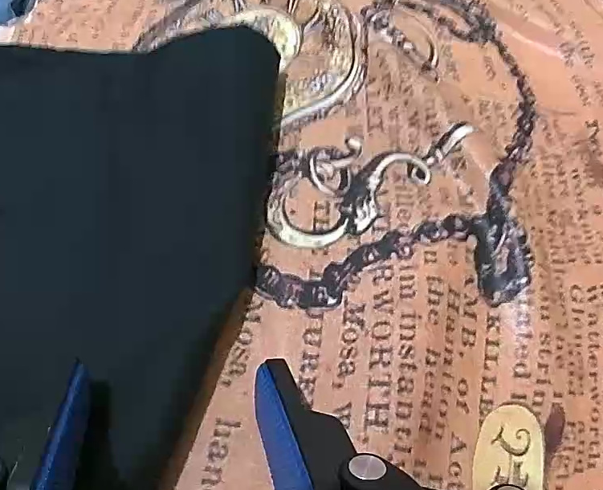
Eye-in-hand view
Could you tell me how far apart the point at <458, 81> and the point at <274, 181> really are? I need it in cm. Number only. 11.4
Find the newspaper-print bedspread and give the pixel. <463, 220>
